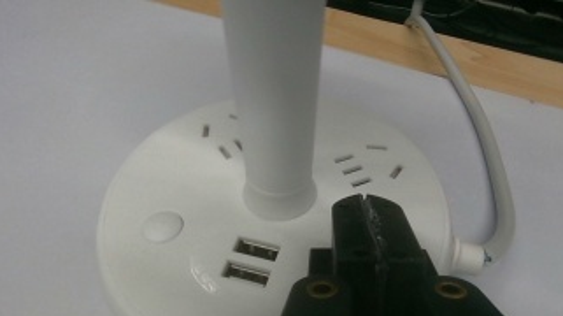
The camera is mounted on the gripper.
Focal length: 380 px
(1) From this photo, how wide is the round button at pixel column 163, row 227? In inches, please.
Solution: About 0.5 in.
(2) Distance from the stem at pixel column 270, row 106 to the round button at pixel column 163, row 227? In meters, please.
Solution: About 0.054 m.
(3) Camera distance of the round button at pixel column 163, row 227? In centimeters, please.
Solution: About 11.8 cm.
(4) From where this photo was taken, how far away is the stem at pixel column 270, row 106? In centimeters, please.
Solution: About 9.2 cm.
